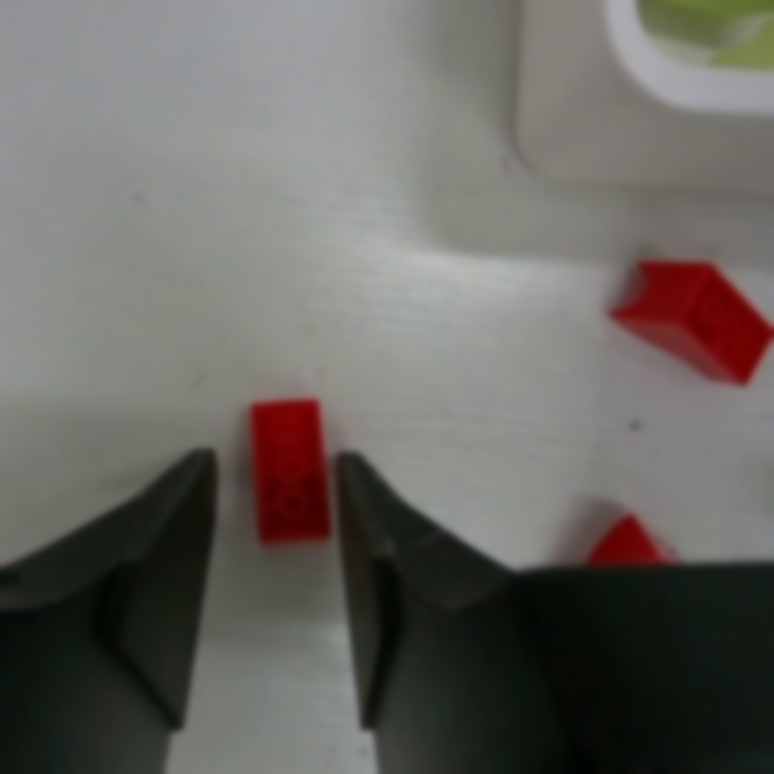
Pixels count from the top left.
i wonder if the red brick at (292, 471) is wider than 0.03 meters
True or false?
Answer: False
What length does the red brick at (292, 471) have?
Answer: The overall length of the red brick at (292, 471) works out to 0.032 meters.
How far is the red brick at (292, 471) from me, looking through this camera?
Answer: Measured from the camera, the red brick at (292, 471) is 0.140 meters away.
